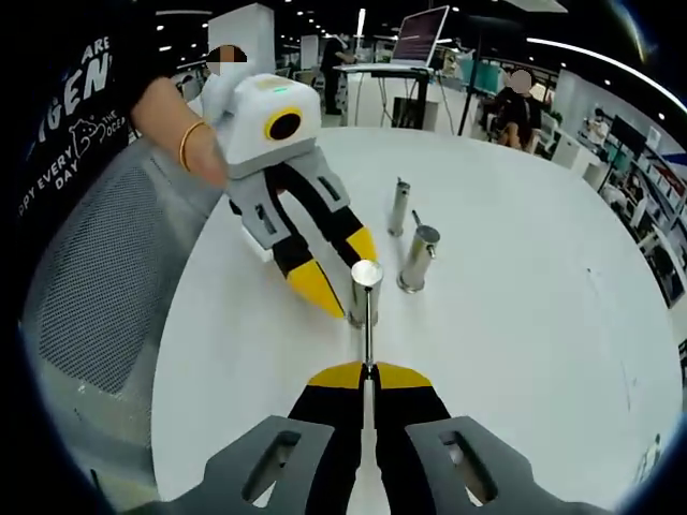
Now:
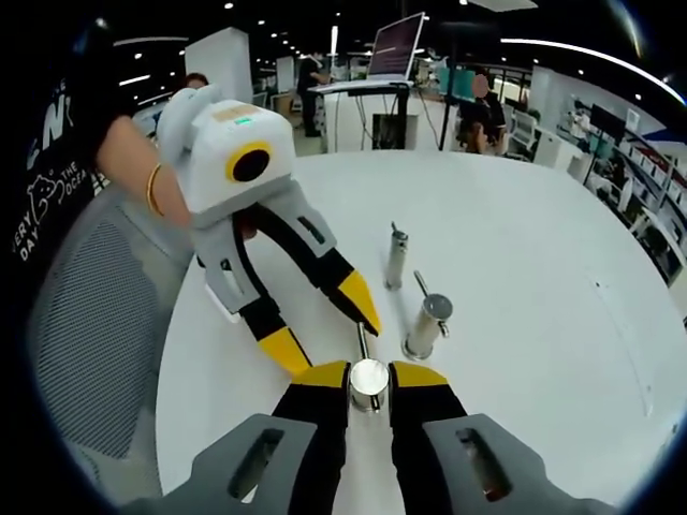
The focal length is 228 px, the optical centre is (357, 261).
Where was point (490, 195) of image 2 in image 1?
[494, 178]
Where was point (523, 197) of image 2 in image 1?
[527, 185]
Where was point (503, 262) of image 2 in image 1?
[498, 231]
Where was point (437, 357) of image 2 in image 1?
[428, 295]
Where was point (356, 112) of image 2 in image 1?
[378, 93]
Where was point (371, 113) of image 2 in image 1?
[393, 96]
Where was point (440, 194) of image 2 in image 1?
[448, 170]
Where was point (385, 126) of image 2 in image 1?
[405, 109]
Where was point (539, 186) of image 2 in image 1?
[545, 178]
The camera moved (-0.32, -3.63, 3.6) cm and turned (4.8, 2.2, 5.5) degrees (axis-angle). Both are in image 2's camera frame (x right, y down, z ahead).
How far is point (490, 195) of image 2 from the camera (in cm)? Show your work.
Match in image 1: (494, 178)
Lens distortion: too large to triangulate
Depth by eye: about 35.7 cm
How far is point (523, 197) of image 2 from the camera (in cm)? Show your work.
Match in image 1: (527, 185)
Lens distortion: too large to triangulate
Depth by eye: about 36.6 cm
